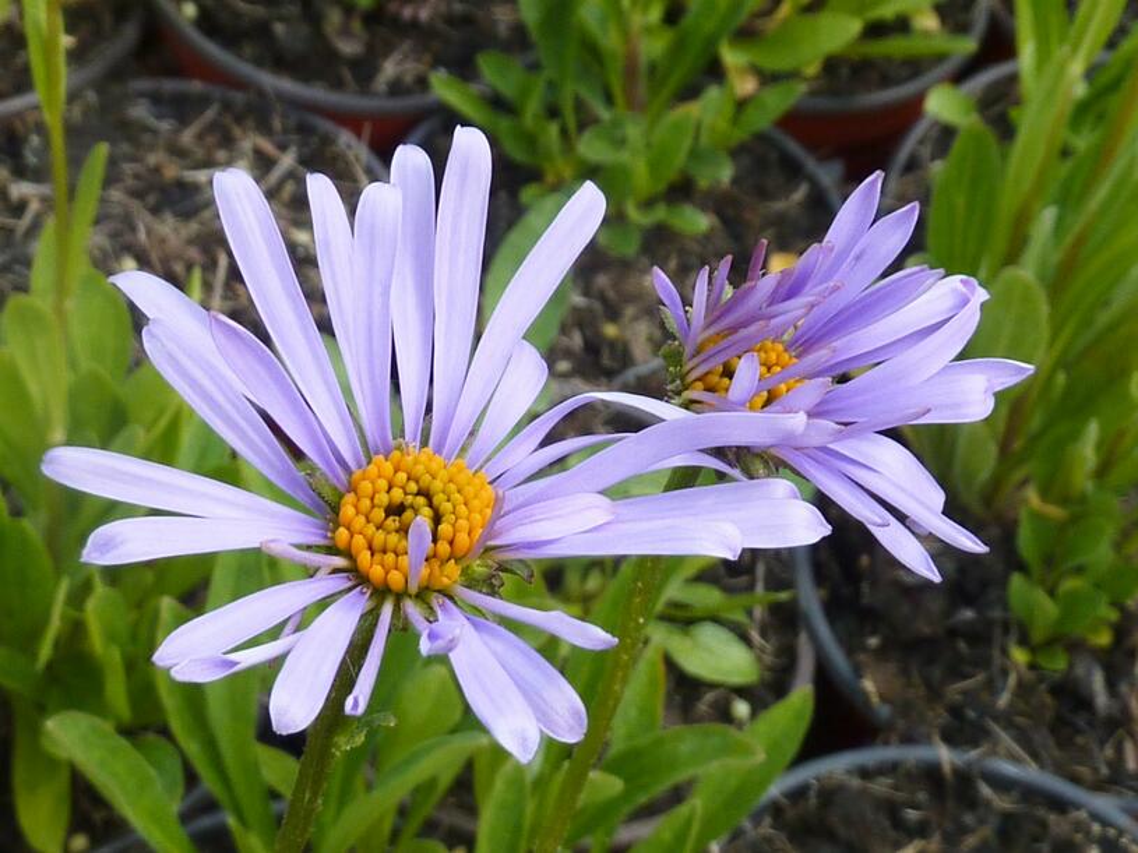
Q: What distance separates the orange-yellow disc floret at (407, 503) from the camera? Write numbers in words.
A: fourteen centimetres
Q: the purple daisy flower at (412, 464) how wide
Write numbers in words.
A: five centimetres
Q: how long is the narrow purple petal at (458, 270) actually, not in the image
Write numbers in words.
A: two centimetres
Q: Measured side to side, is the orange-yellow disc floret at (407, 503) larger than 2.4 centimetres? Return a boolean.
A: false
